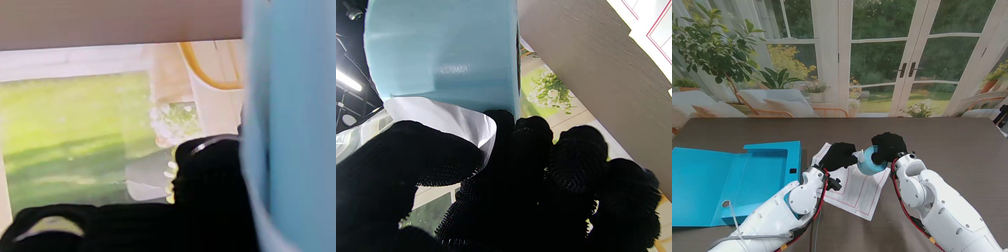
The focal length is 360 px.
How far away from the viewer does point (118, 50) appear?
450 mm

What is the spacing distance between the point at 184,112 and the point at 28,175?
18.5cm

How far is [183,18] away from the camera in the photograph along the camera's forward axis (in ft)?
1.321

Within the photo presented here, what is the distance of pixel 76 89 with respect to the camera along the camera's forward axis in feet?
1.394

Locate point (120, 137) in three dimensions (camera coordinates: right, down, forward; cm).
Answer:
(-5.1, 1.3, 41.5)

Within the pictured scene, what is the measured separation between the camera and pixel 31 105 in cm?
41.1

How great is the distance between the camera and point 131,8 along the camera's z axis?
360 millimetres

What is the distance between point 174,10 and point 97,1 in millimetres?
82

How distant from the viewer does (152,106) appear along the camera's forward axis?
0.435 metres

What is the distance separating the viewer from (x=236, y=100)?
46.2cm

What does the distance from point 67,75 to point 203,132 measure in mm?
168

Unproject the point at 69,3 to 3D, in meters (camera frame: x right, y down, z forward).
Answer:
(-0.083, -0.105, 0.331)

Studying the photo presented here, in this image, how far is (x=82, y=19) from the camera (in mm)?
367

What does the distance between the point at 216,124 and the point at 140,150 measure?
9.9 centimetres

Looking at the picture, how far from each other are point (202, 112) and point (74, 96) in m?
0.149

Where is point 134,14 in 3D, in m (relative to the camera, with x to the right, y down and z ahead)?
(-0.031, -0.110, 0.374)

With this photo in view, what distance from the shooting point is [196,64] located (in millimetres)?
466

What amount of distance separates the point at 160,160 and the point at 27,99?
0.159m
